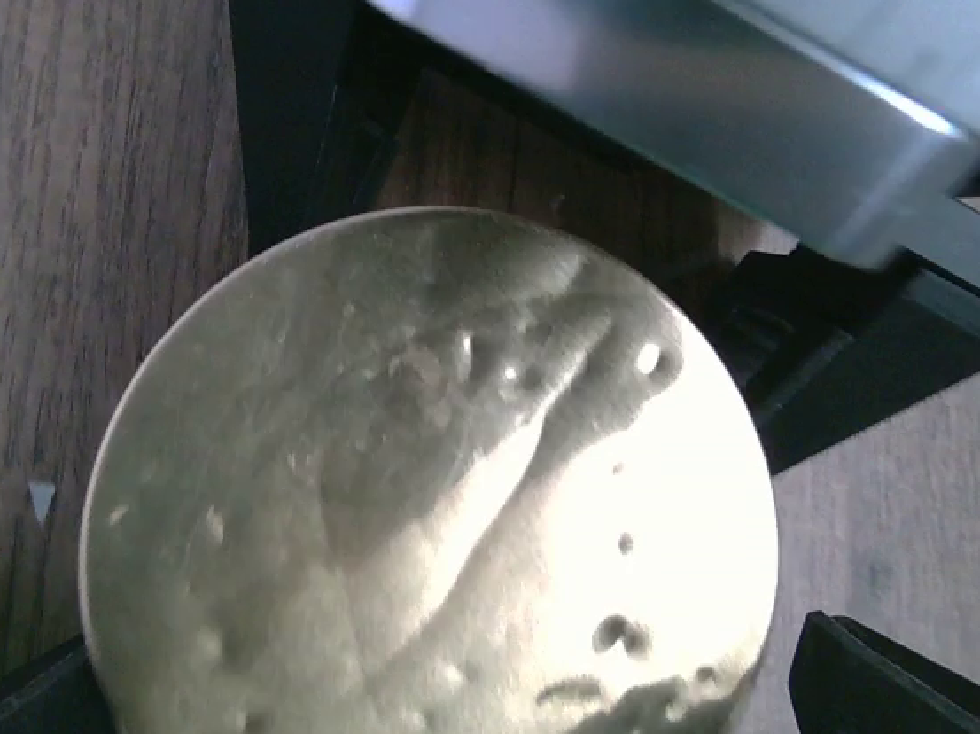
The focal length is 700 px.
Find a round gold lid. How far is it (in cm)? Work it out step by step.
Position in the image: (429, 538)
Edges: (85, 518), (775, 518)
Size in pixels = 775 − 85 = 690 px
Real size ≈ 8.1 cm
Distance = focal length × real size ÷ size in pixels = 700 × 8.1 ÷ 690 = 8.2 cm
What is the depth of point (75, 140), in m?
0.147
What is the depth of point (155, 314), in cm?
14.5
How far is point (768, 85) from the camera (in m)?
0.040
